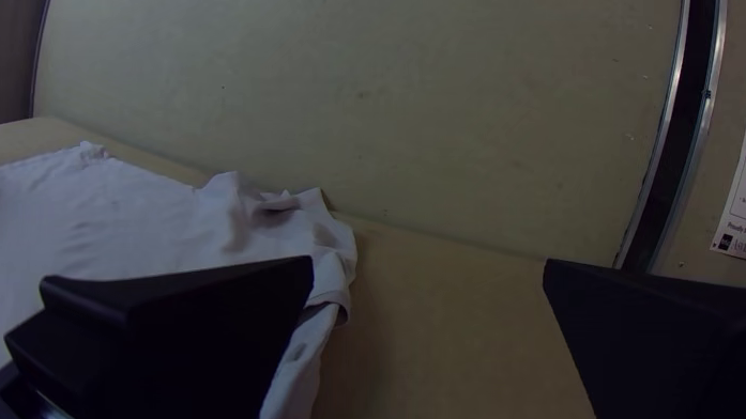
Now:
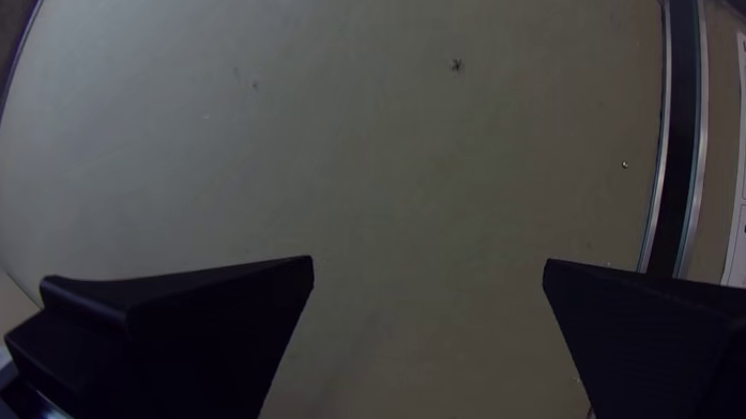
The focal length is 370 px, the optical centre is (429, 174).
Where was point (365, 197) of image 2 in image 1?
out of view
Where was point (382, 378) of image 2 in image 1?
[449, 113]
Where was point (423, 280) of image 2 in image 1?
[487, 15]
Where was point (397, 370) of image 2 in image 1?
[464, 103]
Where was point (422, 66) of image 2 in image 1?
out of view
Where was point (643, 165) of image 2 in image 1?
out of view
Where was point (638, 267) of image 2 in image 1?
[677, 38]
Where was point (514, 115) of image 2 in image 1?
out of view
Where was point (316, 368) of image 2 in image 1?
[384, 105]
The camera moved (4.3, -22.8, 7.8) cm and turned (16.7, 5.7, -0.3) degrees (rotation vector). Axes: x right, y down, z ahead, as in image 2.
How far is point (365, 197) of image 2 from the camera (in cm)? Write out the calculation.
In image 1: out of view, so can't triangulate
Depth by eye ≈ 50.3 cm
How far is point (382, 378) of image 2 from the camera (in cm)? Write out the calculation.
In image 1: (449, 113)
Lens distortion: too large to triangulate
Depth by eye ≈ 47.3 cm
